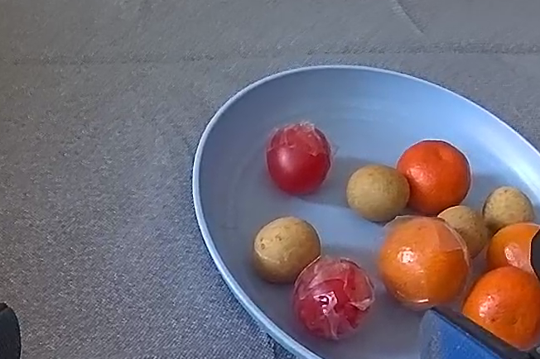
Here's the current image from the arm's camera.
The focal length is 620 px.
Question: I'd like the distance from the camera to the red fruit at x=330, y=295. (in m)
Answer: 0.220m

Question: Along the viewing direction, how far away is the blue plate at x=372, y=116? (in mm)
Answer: 333mm

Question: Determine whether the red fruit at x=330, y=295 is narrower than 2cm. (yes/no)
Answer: no

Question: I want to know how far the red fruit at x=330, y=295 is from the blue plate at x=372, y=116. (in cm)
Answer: 14.2cm

